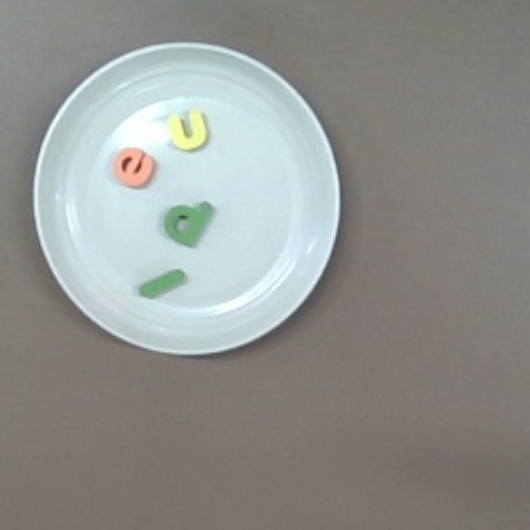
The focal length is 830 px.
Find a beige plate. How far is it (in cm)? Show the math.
Position in the image: (270, 152)
Opposite edges: (186, 43), (186, 355)
Size in pixels = 355 − 43 = 312 px
Actual size ≈ 20.1 cm
Distance = focal length × actual size ÷ size in pixels = 830 × 20.1 ÷ 312 = 53.5 cm
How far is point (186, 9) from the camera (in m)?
0.533
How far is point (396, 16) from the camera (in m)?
0.535
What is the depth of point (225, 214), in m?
0.559
